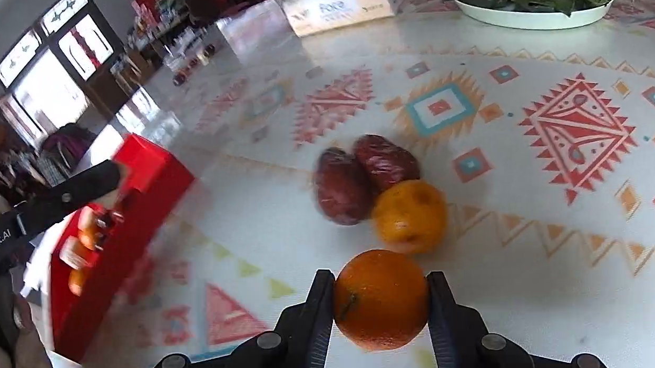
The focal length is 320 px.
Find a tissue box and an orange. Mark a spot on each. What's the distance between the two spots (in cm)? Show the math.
Tissue box: pixel (341, 0), depth ~ 32.5 cm
Orange: pixel (380, 298), depth ~ 10.0 cm
Difference across the image ~ 26.2 cm
Depth difference = 32.5 - 10.0 = 22.5 cm
Straight-line distance = sqrt(difference across the image**2 + depth difference**2) = sqrt(26.2**2 + 22.5**2) = 34.5 cm
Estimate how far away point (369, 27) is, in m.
0.336
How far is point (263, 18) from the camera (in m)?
0.583
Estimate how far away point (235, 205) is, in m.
0.221
